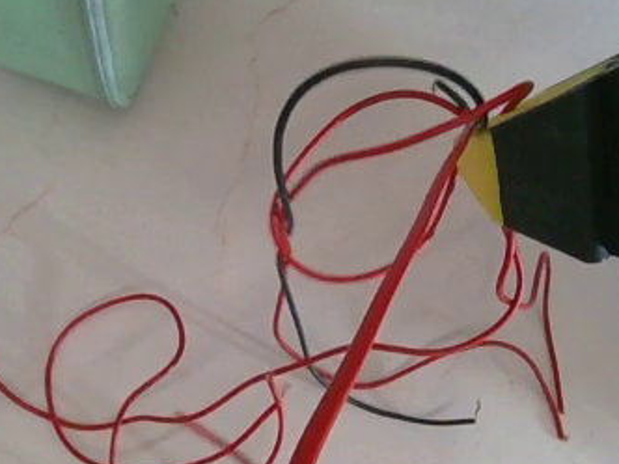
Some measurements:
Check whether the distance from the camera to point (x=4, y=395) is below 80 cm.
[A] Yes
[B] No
[A]
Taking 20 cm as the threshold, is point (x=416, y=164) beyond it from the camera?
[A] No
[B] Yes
[B]
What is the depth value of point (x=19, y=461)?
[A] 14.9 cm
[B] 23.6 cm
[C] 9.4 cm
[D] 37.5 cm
[D]
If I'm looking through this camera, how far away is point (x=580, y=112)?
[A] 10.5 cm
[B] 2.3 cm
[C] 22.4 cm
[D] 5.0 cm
[C]
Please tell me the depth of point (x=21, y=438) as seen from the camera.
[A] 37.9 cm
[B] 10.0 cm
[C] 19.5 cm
[A]
